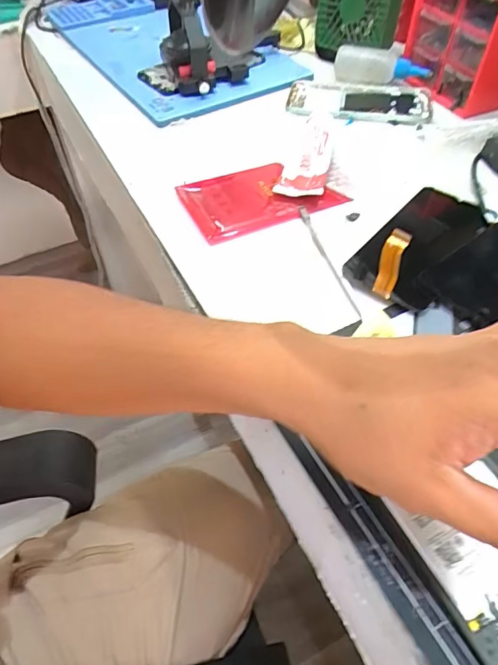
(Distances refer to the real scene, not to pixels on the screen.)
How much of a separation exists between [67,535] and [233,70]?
0.541 metres

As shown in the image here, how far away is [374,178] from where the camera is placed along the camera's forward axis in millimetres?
452

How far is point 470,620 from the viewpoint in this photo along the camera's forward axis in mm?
221

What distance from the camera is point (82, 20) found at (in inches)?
25.84

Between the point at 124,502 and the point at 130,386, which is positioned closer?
the point at 130,386

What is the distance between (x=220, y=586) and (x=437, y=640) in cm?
27.2

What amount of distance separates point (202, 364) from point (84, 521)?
0.301 m

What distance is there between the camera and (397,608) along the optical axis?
23.3 cm

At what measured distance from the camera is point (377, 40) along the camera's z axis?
576 mm

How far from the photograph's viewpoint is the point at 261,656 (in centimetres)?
49.0

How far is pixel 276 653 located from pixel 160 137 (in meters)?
0.604

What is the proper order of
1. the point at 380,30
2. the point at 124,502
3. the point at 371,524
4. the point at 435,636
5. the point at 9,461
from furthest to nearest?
the point at 380,30
the point at 124,502
the point at 9,461
the point at 371,524
the point at 435,636

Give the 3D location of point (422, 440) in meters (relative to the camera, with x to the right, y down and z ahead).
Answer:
(0.064, 0.040, 0.172)

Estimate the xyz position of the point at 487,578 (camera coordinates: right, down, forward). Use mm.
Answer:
(118, 121, 229)

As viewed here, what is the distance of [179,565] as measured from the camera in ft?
1.390

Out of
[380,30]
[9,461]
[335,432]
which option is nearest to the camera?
[335,432]

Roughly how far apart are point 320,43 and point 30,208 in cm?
97.1

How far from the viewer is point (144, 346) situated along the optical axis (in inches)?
9.78

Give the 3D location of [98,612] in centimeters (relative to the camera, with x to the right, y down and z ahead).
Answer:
(-12.6, 23.5, 38.9)

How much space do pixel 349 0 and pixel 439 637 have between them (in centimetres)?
65.1

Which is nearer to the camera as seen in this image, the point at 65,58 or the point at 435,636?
the point at 435,636

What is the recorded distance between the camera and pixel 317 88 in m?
0.583

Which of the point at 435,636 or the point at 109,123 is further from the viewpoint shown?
the point at 109,123
